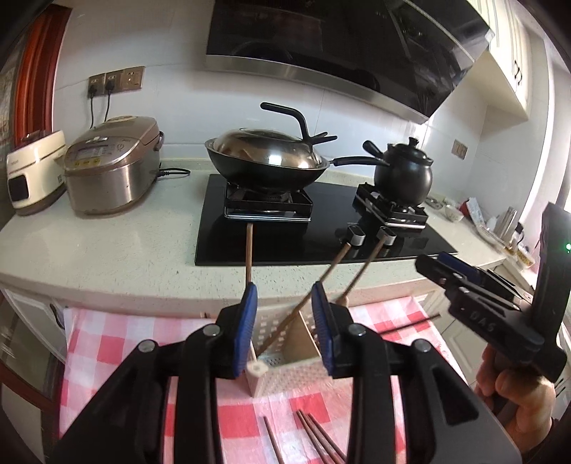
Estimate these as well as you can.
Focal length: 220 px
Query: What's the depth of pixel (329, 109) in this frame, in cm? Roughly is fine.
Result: 75 cm.
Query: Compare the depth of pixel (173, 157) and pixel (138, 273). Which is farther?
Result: Pixel (173, 157).
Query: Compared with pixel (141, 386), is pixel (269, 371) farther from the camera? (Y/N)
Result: Y.
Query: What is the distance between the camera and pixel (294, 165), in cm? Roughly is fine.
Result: 44 cm.
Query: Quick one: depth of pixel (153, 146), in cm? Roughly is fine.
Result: 49 cm.
